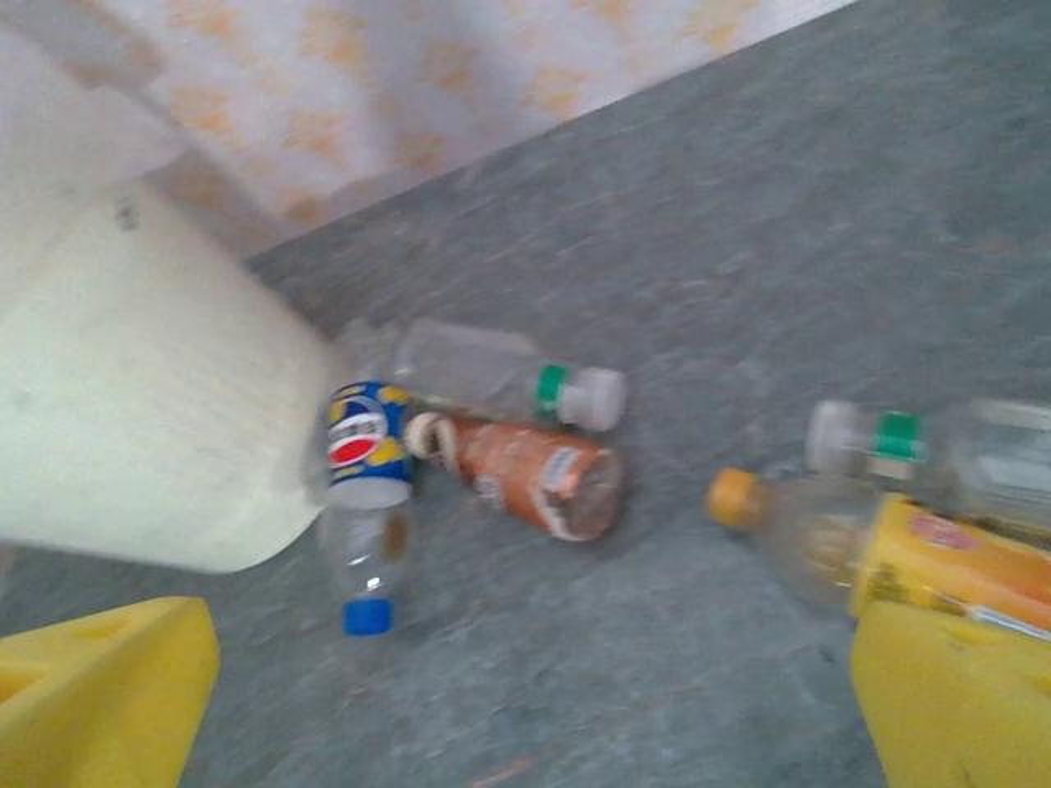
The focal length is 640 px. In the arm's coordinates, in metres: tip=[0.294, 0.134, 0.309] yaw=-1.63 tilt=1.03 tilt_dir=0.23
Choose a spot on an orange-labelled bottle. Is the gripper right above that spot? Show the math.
Orange-labelled bottle: pixel (920, 567)
Spot straight below the gripper: (785, 708)
Offset right in the picture: about 0.073 m
Offset up in the picture: about 0.050 m
Picture right, in the arm's axes = (cos(yaw), sin(yaw)) = (cos(-1.63), sin(-1.63)) = (-0.059, -0.998)
Picture up, in the arm's axes = (-sin(yaw), cos(yaw)) = (0.998, -0.059)
Move = offset right * picture right + offset up * picture up = 0.073 * (-0.059, -0.998) + 0.050 * (0.998, -0.059) = (0.046, -0.076) m
Target = tip + move = (0.294, 0.134) + (0.046, -0.076) = (0.340, 0.058) m
Length of the move = sqrt(0.046^2 + (-0.076)^2) = 0.089 m
Lined up (within 0.02 m)? 0.089 >= 0.02, so no
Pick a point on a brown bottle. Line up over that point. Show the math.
Brown bottle: pixel (534, 476)
Spot straight below the gripper: (785, 708)
Offset right in the picture: about -0.108 m
Offset up in the picture: about 0.122 m
Picture right, in the arm's axes = (cos(yaw), sin(yaw)) = (cos(-1.63), sin(-1.63)) = (-0.059, -0.998)
Picture up, in the arm's axes = (-sin(yaw), cos(yaw)) = (0.998, -0.059)
Move = offset right * picture right + offset up * picture up = -0.108 * (-0.059, -0.998) + 0.122 * (0.998, -0.059) = (0.128, 0.101) m
Target = tip + move = (0.294, 0.134) + (0.128, 0.101) = (0.422, 0.235) m
Length of the move = sqrt(0.128^2 + 0.101^2) = 0.163 m
Lined up before moving (within 0.02 m)? 0.163 >= 0.02, so no
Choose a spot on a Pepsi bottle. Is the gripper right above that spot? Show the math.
Pepsi bottle: pixel (368, 476)
Spot straight below the gripper: (785, 708)
Offset right in the picture: about -0.235 m
Offset up in the picture: about 0.145 m
Picture right, in the arm's axes = (cos(yaw), sin(yaw)) = (cos(-1.63), sin(-1.63)) = (-0.059, -0.998)
Picture up, in the arm's axes = (-sin(yaw), cos(yaw)) = (0.998, -0.059)
Move = offset right * picture right + offset up * picture up = -0.235 * (-0.059, -0.998) + 0.145 * (0.998, -0.059) = (0.159, 0.226) m
Target = tip + move = (0.294, 0.134) + (0.159, 0.226) = (0.453, 0.360) m
Length of the move = sqrt(0.159^2 + 0.226^2) = 0.276 m
Lined up (within 0.02 m)? 0.276 >= 0.02, so no
